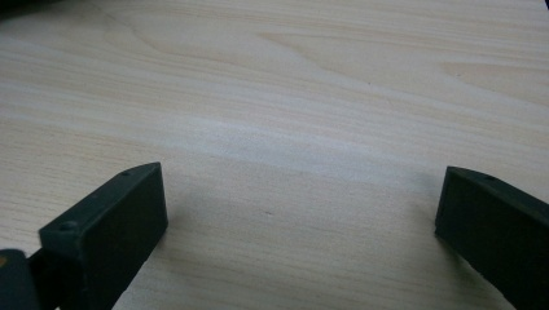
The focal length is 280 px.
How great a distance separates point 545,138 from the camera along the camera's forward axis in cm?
11.9
